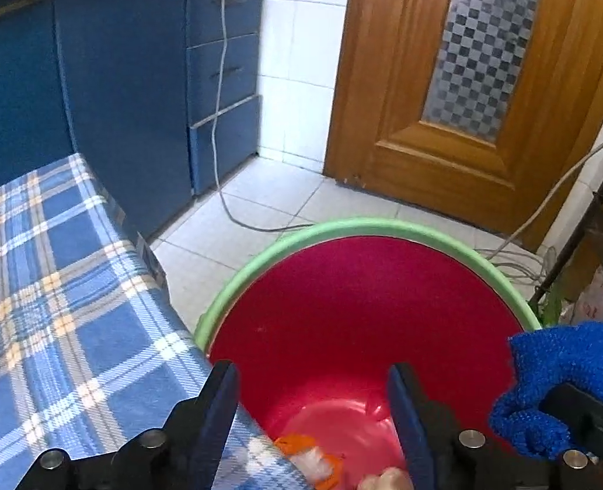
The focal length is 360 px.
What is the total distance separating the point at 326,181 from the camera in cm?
132.5

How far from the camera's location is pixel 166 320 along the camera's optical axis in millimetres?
173

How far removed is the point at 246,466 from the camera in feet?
0.402

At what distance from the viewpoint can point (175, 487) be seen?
0.203 feet

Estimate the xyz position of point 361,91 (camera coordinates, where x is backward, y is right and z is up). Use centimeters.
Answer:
(-105.1, 18.1, 48.3)

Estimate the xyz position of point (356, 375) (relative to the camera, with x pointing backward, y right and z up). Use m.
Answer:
(-0.389, 0.062, -0.148)

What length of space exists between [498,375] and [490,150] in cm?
97.4

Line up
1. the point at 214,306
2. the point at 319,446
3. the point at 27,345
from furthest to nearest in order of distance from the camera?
the point at 319,446 → the point at 214,306 → the point at 27,345

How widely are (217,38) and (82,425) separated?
1.043 meters

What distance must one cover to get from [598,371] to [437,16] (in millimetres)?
1046

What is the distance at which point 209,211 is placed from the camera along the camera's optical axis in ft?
3.783

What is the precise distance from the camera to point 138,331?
167mm

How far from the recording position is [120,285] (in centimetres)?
18.8

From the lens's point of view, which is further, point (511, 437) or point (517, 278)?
point (517, 278)

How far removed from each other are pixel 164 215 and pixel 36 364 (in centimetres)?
93.4

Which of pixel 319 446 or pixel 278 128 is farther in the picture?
pixel 278 128

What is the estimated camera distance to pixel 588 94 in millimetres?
757

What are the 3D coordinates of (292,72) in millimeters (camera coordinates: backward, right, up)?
(-1161, -35, 604)

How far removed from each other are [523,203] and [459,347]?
3.346ft

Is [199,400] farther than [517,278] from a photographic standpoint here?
No

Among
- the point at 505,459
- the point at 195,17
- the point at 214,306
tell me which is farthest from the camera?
the point at 195,17

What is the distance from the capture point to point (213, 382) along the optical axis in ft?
0.336

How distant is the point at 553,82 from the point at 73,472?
3.980ft
